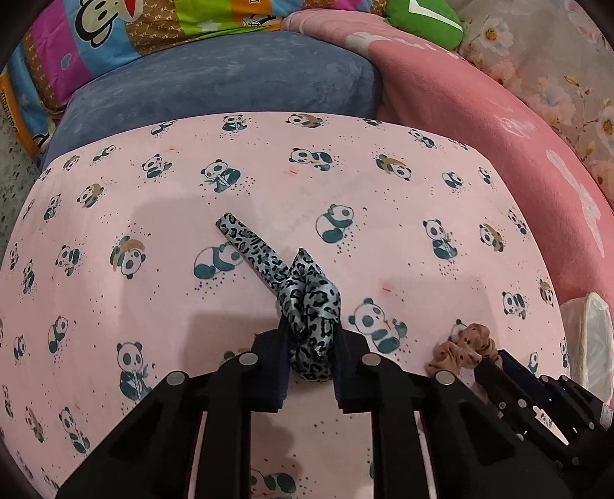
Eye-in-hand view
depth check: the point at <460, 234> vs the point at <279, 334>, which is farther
point at <460, 234>

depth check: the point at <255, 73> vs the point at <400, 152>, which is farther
point at <255, 73>

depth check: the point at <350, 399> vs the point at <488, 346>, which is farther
point at <488, 346>

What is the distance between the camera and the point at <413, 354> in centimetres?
12.4

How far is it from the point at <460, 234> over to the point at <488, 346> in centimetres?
9.6

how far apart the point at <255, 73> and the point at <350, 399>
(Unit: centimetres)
45.2

